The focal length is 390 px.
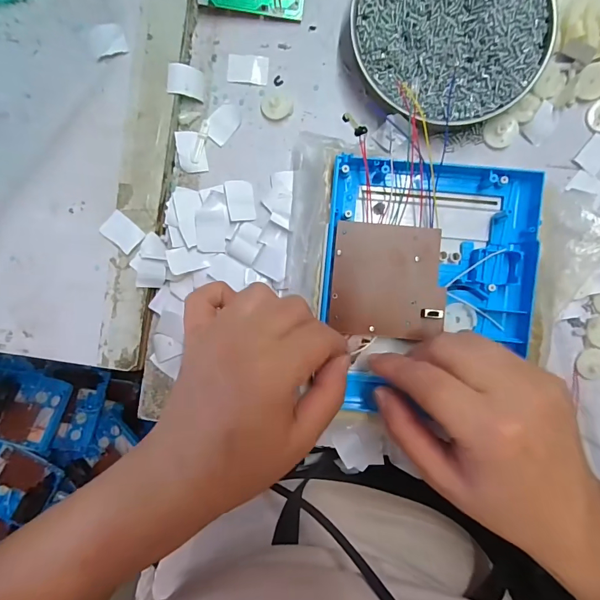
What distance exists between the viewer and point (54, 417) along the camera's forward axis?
76.7 cm

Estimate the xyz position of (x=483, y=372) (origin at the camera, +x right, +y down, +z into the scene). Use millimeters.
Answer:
(92, 36, 195)

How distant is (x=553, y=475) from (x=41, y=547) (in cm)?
26.4

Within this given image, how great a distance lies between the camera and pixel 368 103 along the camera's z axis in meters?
0.289

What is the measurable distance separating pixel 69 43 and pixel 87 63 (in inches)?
0.81

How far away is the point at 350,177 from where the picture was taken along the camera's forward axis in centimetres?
25.7

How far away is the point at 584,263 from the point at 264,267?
0.224m

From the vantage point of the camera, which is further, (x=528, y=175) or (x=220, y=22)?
(x=220, y=22)

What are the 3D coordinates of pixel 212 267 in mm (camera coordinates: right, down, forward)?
(-64, -24, 286)

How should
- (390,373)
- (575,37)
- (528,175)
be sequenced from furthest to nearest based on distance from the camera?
1. (575,37)
2. (528,175)
3. (390,373)

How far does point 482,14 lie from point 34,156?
325mm

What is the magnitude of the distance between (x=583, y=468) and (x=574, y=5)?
30.1 centimetres

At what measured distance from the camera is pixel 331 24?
0.286 metres

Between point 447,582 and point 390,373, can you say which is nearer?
point 390,373

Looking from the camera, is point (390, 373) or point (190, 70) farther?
point (190, 70)

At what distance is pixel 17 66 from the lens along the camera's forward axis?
10.96 inches

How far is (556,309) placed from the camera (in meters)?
0.277

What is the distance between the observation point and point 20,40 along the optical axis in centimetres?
27.9

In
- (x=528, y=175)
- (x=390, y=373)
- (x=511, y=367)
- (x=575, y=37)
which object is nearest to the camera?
(x=511, y=367)

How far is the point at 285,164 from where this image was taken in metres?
0.291

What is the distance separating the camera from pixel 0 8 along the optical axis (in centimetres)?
27.8

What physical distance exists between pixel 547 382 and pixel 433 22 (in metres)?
0.244

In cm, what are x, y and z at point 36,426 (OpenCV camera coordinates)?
(-51.9, 24.9, 76.8)
